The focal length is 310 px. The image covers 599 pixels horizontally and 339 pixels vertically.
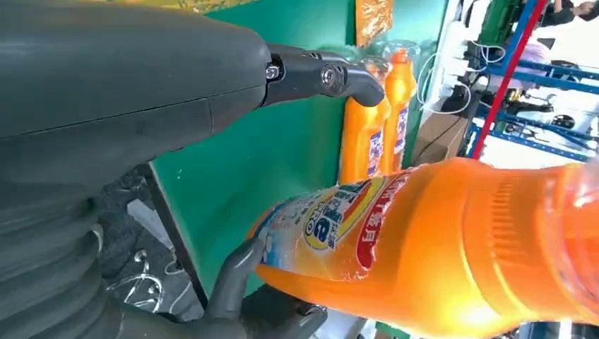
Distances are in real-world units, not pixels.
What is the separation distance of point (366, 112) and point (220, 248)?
0.965 ft

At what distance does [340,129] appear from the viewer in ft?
1.742

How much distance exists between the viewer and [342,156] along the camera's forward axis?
533mm

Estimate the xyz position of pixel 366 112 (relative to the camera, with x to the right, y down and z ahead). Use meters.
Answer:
(0.094, -0.097, 0.477)

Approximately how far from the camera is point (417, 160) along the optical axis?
95.7 centimetres

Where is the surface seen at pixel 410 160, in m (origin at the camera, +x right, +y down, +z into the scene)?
(0.329, -0.043, 0.968)

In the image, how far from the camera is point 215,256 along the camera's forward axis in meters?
0.395

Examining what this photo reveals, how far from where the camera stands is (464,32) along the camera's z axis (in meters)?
0.892

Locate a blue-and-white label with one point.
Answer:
(332,223)

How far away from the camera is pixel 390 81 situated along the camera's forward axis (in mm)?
541

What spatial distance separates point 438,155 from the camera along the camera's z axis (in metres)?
0.912

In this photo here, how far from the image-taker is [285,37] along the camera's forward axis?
337mm
